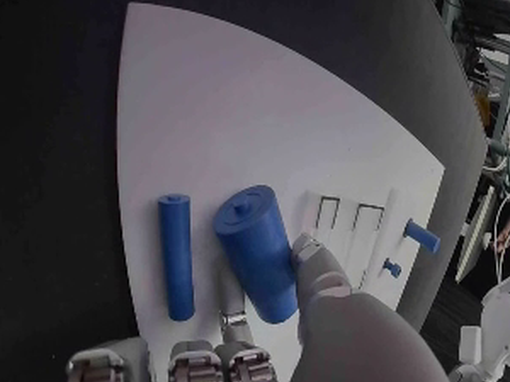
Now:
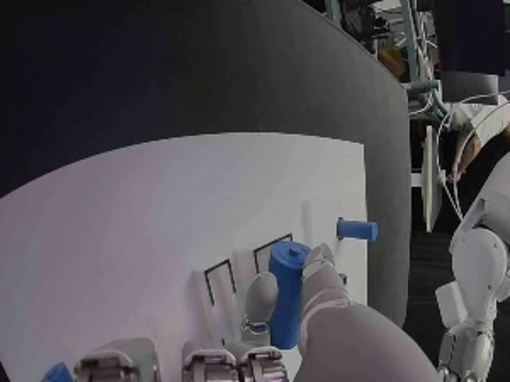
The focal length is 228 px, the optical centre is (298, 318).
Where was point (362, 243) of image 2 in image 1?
[416, 250]
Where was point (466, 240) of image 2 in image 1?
[500, 299]
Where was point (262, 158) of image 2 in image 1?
[381, 133]
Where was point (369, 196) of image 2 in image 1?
[432, 216]
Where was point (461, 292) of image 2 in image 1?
[481, 339]
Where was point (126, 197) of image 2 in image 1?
[288, 90]
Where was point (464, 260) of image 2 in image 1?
[493, 315]
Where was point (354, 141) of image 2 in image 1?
[440, 161]
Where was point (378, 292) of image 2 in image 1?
[407, 303]
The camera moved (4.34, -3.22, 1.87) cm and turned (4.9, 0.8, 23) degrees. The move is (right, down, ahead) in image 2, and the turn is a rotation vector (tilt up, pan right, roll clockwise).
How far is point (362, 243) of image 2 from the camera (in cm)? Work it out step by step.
Match in image 1: (416, 250)
Lens distortion: too large to triangulate
Depth by eye ≈ 32.0 cm
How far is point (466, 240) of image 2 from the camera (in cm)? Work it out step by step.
Match in image 1: (500, 299)
Lens distortion: too large to triangulate
Depth by eye ≈ 25.7 cm
